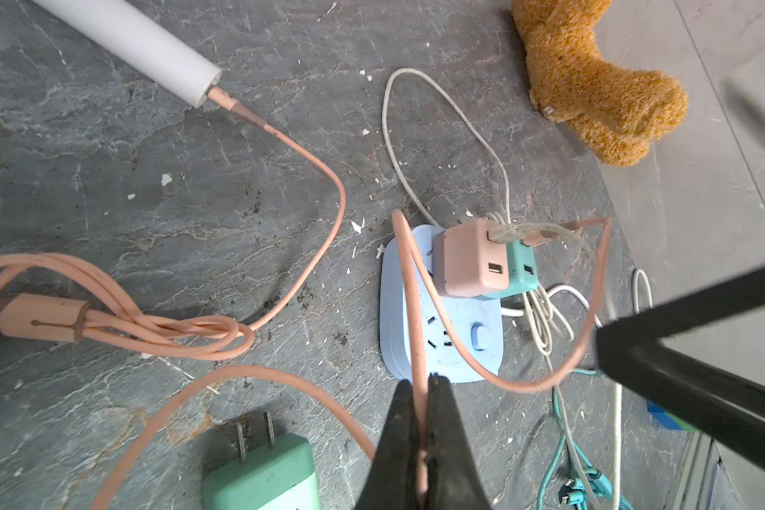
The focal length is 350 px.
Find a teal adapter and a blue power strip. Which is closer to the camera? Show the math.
Teal adapter: pixel (524, 282), depth ≈ 22.4 cm
Blue power strip: pixel (475, 315), depth ≈ 25.0 cm
Comparison: 22.4 < 25.0
Closer: teal adapter
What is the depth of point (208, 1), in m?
0.223
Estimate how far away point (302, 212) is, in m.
0.223
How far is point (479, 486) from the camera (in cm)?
6.4
